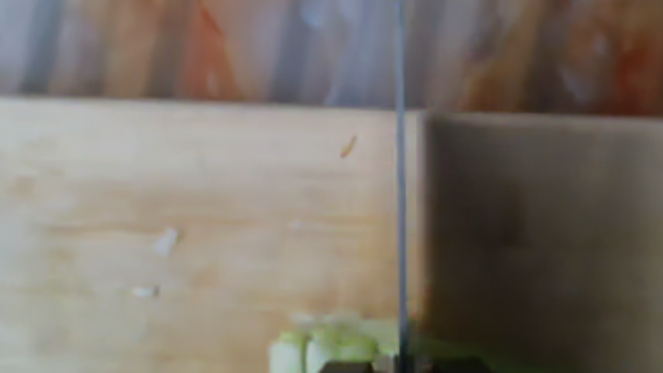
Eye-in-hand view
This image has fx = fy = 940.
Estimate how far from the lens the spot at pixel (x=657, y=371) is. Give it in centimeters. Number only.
28.1
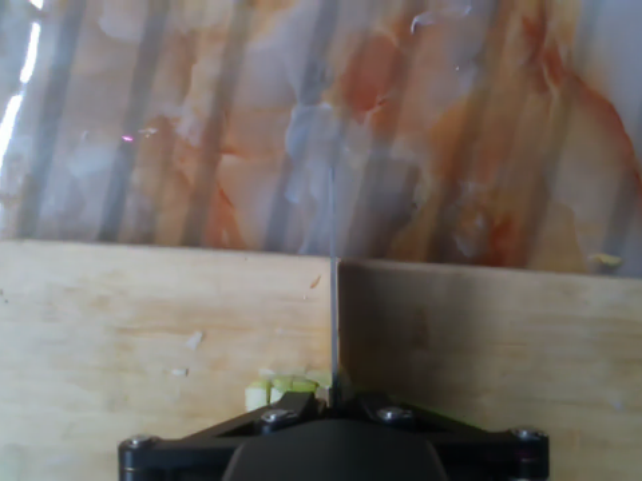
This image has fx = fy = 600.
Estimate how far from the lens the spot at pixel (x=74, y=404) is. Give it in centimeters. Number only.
25.0
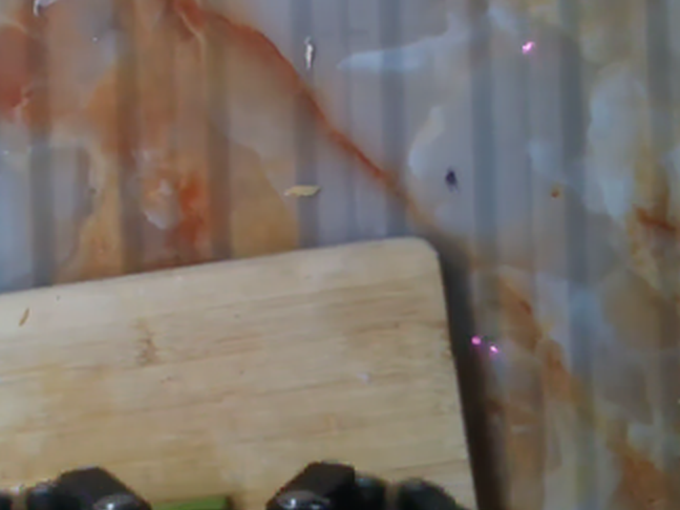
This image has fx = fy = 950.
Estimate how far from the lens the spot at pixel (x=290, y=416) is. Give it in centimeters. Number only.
40.4
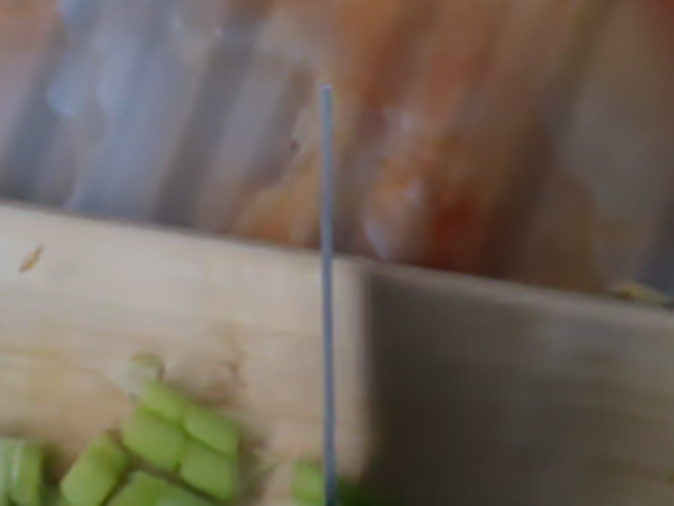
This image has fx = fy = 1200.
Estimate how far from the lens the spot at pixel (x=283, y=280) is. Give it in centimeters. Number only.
28.7
